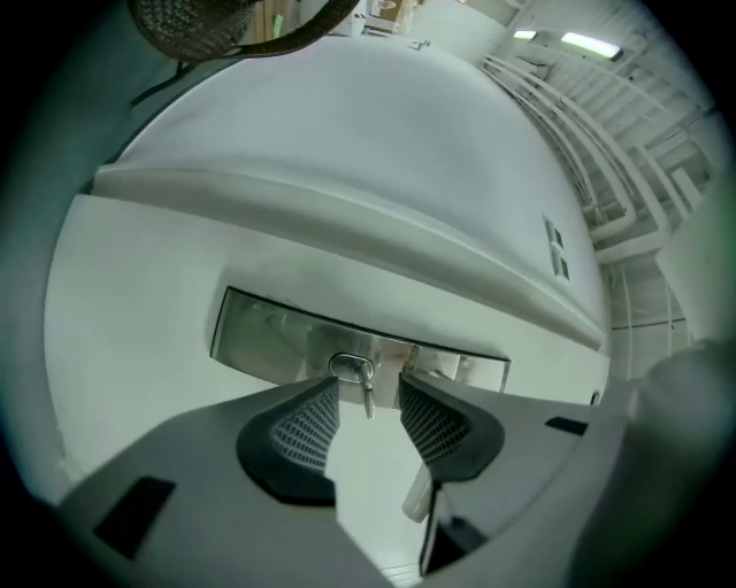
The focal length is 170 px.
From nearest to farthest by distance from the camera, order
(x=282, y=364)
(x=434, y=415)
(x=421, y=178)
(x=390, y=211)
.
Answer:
(x=434, y=415)
(x=282, y=364)
(x=390, y=211)
(x=421, y=178)

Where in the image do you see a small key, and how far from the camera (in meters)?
(368,399), 0.140 meters

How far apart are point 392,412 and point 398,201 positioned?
0.274m

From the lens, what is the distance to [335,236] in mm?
201

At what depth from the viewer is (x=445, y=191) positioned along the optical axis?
282 millimetres

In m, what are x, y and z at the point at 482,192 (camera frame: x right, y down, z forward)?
(0.251, -0.222, 0.314)

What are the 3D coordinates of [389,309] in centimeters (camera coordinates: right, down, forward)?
(1.8, 1.6, 15.8)

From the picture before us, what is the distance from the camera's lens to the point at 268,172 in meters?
0.190

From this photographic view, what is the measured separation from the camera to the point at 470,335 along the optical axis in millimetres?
174

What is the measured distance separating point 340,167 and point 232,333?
0.880 feet

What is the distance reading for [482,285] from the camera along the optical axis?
0.787 ft

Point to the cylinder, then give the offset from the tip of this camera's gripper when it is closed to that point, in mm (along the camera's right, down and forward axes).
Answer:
(351,366), offset (-23, 10, 29)

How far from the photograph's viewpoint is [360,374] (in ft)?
0.456

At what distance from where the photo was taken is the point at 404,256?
0.217 metres

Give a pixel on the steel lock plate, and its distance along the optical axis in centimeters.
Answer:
(270,339), 13.1 centimeters

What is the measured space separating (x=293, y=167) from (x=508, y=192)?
0.509 metres

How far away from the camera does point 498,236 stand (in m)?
0.295

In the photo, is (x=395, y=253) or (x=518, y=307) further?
(x=518, y=307)

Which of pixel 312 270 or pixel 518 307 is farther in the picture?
pixel 518 307

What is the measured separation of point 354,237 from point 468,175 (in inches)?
13.03
